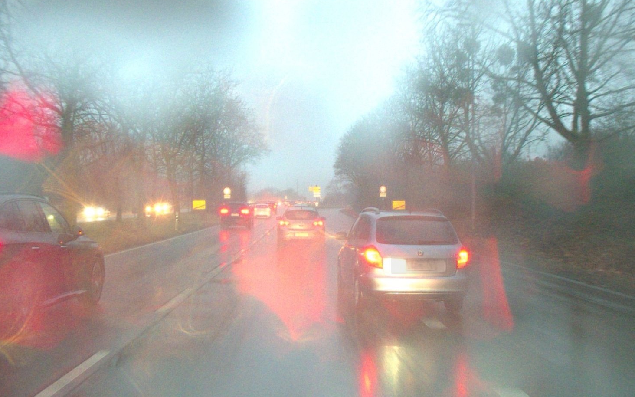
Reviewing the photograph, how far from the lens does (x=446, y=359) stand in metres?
9.21

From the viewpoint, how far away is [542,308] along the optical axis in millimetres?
9154

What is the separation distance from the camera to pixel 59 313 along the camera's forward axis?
912 cm

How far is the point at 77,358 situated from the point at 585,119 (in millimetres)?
21755

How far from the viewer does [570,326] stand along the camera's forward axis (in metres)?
9.20

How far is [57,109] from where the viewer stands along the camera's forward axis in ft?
95.1

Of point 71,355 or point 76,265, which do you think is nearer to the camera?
point 71,355

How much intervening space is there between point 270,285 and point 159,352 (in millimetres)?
17513

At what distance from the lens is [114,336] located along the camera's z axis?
8130 mm

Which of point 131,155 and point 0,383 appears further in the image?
point 131,155

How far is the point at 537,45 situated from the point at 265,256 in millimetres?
11194

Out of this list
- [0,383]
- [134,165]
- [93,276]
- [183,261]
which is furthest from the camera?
[183,261]

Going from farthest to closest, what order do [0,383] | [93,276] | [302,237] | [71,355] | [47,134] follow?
[47,134] → [302,237] → [93,276] → [71,355] → [0,383]

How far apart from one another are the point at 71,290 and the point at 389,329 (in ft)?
14.1

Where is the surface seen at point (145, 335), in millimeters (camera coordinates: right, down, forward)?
(-1983, 1505, 8089)

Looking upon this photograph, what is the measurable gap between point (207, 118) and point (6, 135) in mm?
20357

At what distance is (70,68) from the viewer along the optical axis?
101ft

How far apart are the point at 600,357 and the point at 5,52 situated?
2213 cm

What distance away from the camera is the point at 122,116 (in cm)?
4136

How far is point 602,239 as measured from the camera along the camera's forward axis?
62.1ft

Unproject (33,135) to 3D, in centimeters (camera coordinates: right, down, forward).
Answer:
(-1240, -263, 3071)

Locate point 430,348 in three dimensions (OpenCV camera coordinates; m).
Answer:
(1.50, 1.90, 9.23)

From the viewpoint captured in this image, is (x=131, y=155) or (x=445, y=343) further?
(x=131, y=155)
